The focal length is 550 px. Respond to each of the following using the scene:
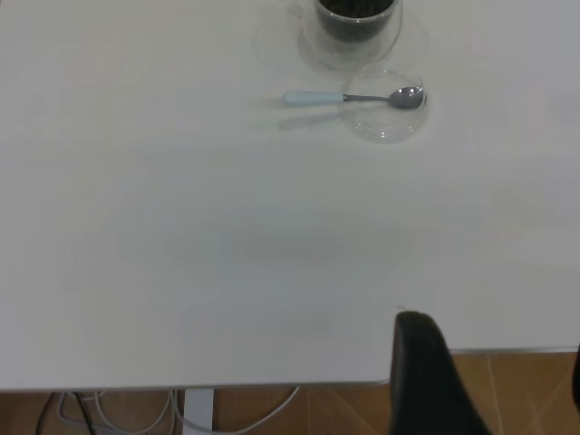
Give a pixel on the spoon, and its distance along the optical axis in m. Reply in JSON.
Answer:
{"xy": [353, 96], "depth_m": 0.563}

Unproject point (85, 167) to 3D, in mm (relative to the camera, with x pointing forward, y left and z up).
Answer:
(537, 202, 55)

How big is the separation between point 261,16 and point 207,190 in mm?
220

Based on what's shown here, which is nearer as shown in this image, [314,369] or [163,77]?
[314,369]

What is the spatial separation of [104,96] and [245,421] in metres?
1.057

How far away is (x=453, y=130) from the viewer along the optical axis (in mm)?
548

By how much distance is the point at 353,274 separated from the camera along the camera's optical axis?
492mm

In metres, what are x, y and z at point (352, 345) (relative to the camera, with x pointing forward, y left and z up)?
(0.466, -0.047, -0.102)

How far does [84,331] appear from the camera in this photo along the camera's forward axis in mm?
472

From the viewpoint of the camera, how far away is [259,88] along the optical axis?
22.63 inches

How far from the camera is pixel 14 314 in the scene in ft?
1.569

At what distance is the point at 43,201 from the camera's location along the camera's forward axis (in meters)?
0.523

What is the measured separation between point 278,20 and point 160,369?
0.386 meters

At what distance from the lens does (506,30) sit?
59.5 centimetres

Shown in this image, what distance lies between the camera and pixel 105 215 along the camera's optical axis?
1.696 ft

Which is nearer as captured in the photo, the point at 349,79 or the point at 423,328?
the point at 423,328

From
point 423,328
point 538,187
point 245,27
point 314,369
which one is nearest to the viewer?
point 423,328

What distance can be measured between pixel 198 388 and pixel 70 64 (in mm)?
365
